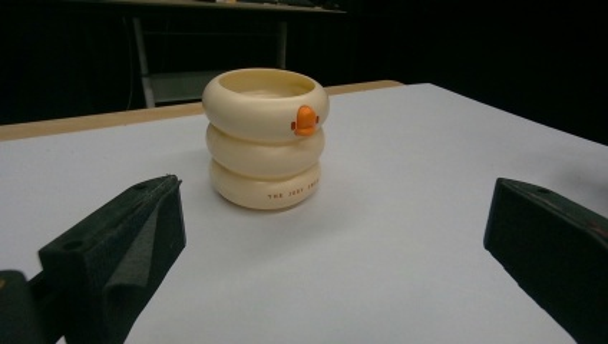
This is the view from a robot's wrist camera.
<question>In this picture, how far from the camera is the cream holder near 267,103, in inches? Round it. Just the number.</question>
<answer>9</answer>
<question>Would the cream holder near 267,103 make it through a 9 inches-wide passage? (Y/N)</question>
<answer>Y</answer>
